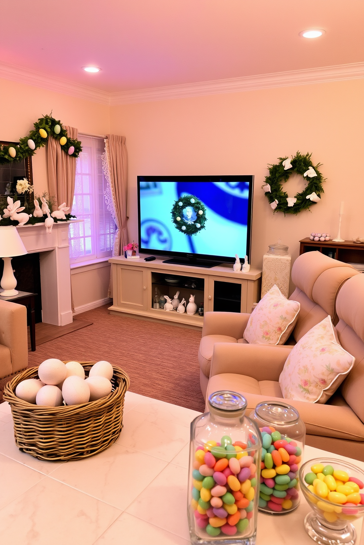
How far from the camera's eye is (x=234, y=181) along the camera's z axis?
452 centimetres

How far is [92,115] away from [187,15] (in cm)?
269

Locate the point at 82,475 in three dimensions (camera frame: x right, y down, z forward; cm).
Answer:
(-27, 55, 115)

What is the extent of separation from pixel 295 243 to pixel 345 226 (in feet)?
1.77

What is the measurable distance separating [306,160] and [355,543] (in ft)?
12.9

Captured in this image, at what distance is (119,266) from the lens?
17.1 feet

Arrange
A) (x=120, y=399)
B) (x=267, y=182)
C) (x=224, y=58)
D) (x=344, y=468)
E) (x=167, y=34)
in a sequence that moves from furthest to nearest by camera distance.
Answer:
1. (x=267, y=182)
2. (x=224, y=58)
3. (x=167, y=34)
4. (x=120, y=399)
5. (x=344, y=468)

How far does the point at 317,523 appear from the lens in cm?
97

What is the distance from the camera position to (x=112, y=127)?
5.59 metres

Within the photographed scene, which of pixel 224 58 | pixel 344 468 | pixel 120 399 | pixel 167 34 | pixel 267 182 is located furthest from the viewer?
pixel 267 182

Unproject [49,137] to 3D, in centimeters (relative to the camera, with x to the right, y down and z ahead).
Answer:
(-143, -146, 455)

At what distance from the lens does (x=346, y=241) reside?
13.6 ft

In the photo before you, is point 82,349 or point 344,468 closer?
point 344,468

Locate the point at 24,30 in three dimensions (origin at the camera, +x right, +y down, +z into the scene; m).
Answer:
(-1.19, -1.83, 3.20)

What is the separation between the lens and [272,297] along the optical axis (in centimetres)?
288

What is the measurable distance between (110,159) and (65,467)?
15.2 feet

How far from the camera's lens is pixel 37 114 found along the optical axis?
4.52m

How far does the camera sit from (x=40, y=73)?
4.38 metres

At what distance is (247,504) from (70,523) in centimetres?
42

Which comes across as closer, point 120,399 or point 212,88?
point 120,399

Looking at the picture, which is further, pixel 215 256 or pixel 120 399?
pixel 215 256

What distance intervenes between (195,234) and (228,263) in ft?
1.70

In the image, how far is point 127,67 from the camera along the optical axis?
415 cm
